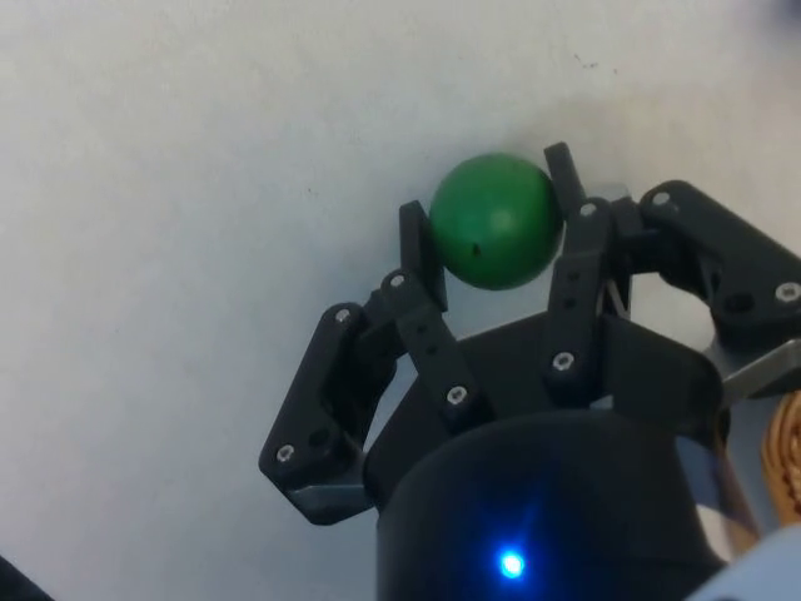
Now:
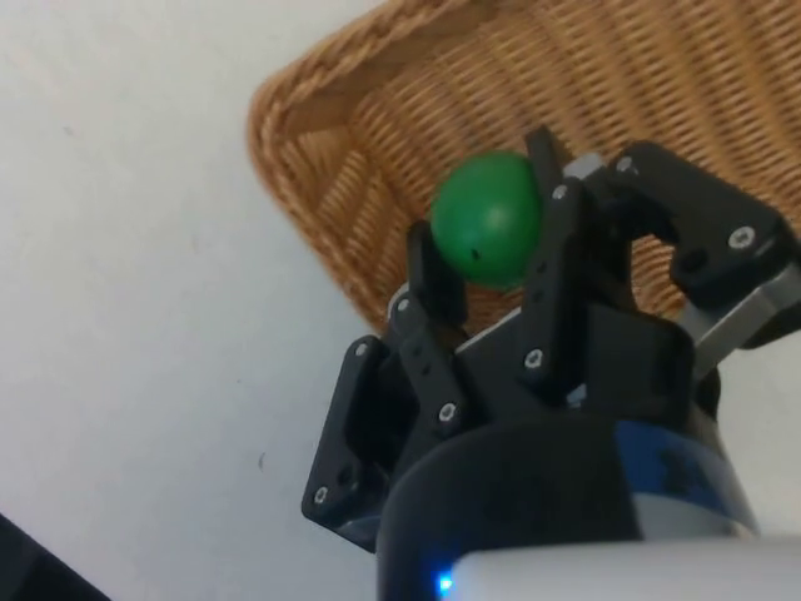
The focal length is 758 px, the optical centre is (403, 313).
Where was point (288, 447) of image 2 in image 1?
out of view
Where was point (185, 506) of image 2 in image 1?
out of view
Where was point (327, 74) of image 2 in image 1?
out of view
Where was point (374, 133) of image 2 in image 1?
out of view
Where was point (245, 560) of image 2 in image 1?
out of view
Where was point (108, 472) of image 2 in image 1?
out of view
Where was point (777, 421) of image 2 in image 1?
out of view
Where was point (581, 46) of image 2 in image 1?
out of view
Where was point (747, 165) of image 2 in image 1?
out of view
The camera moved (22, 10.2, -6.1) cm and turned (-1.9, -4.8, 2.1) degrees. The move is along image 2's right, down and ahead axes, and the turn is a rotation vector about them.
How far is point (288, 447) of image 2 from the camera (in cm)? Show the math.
In image 1: out of view, so can't triangulate
Depth ≈ 51.8 cm
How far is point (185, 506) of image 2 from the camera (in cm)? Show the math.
In image 1: out of view, so can't triangulate
Depth ≈ 56.7 cm
